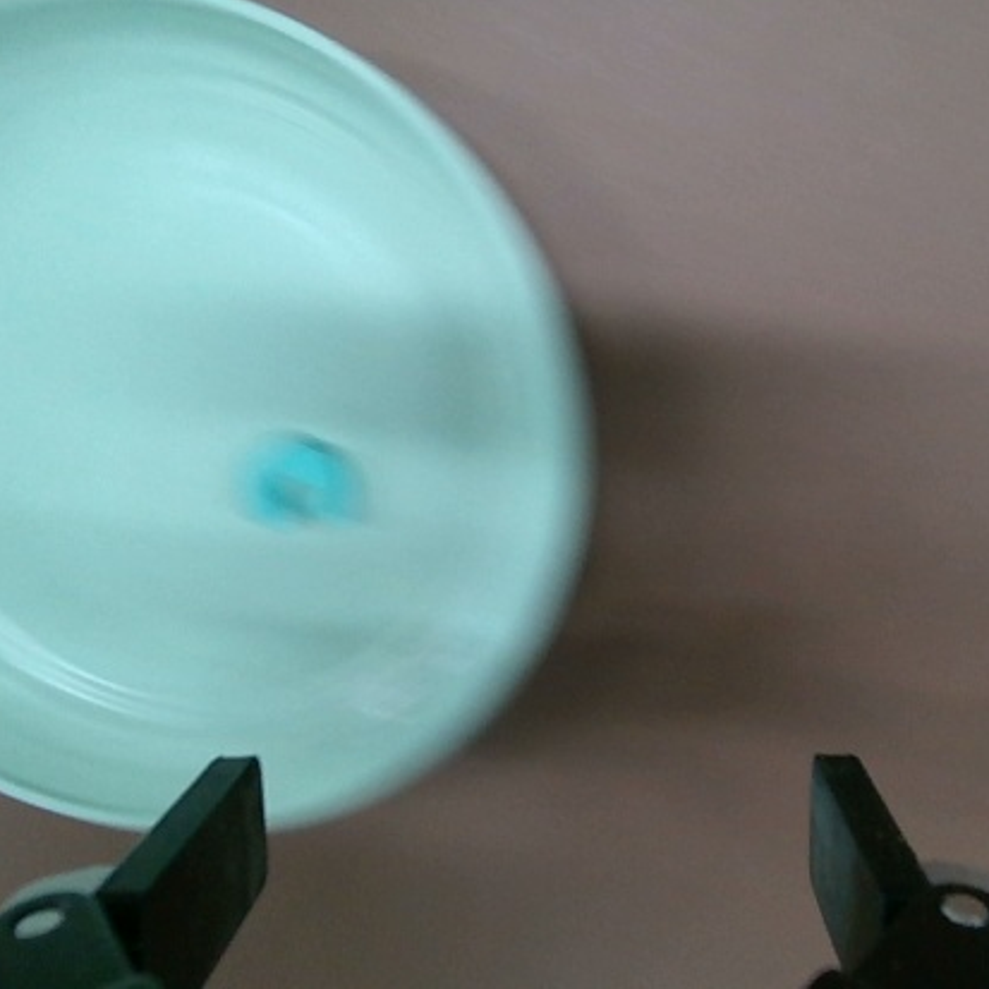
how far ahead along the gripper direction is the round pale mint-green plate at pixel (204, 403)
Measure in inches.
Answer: 2.7
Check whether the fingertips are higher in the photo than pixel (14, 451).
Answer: no
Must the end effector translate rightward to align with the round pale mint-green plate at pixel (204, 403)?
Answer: no
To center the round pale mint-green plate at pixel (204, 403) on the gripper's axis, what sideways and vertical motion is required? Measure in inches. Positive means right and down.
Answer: [-3.4, -2.4]
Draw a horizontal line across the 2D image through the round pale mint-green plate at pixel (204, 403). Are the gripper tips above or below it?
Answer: below
